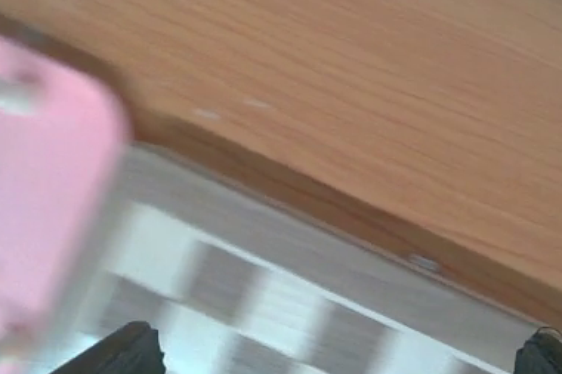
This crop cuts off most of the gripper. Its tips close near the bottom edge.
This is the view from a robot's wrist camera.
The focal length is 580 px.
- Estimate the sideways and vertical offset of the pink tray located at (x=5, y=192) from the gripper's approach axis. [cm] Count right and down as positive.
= (-16.7, 6.7)
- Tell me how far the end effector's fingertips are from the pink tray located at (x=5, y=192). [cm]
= 25.0
